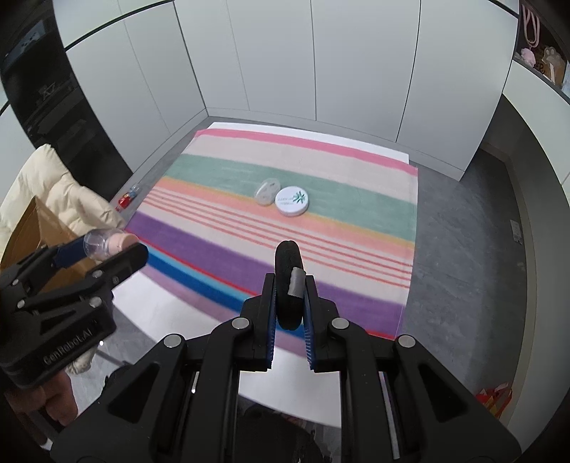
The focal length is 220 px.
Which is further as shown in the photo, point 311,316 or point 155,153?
point 155,153

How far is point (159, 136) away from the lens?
4.121 ft

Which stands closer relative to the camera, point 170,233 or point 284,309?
point 284,309

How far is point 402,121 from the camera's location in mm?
916

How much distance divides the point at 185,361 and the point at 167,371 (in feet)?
0.035

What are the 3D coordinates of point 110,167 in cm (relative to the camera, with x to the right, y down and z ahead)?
(-108.8, -35.1, 100.5)

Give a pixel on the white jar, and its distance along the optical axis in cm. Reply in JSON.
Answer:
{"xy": [292, 201], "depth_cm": 39.2}

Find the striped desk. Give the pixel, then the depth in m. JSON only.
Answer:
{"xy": [374, 228], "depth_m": 0.366}

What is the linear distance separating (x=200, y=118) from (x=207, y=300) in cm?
163.9

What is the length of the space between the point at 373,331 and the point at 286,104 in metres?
1.268

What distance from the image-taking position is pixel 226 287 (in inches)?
13.18

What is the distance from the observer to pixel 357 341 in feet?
0.206

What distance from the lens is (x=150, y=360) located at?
4.9 centimetres

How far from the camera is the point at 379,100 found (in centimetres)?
88.6

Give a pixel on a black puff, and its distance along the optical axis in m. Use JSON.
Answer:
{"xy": [289, 285], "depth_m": 0.103}

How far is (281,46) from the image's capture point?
84.7 centimetres

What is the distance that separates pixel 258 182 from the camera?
44.8cm

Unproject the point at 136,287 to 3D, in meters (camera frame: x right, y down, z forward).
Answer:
(-0.290, 0.123, 0.344)

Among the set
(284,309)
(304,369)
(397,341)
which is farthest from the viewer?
(304,369)

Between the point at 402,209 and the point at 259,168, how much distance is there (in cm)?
30.9
